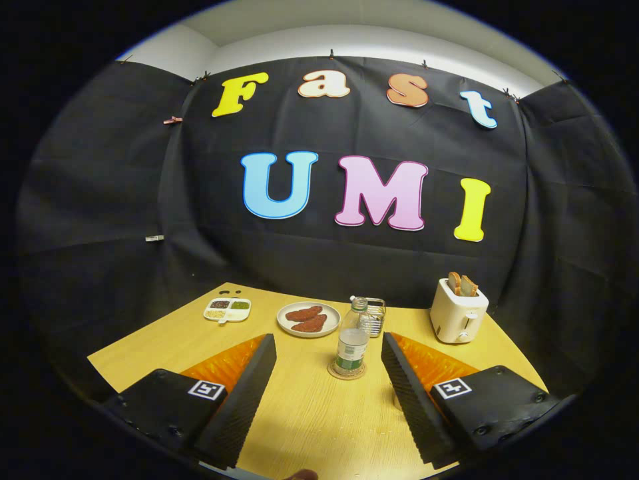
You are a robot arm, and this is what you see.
Operator: What is the direct line distance between the spot at (492, 187) and the spot at (226, 252)?
1: 49.8 inches
2: 17.0 inches
3: 29.1 inches
4: 85.2 inches
Robot: 1
Operator: Give me the range from the camera to the spot at (226, 252).
1: 35.2 inches
2: 20.9 inches
3: 59.1 inches
Robot: 1
Operator: Tell me the distance between the camera and the spot at (400, 179).
1: 238.4 inches
2: 120.4 inches
3: 60.8 inches
4: 30.7 inches
Robot: 4
Operator: Tell me the distance between the camera and the spot at (163, 165).
1: 16.1 inches
2: 32.8 inches
3: 7.9 inches
Robot: 2
Operator: Which is closer: the spot at (291, 385), the spot at (492, 187)?
1: the spot at (291, 385)
2: the spot at (492, 187)
Robot: 1
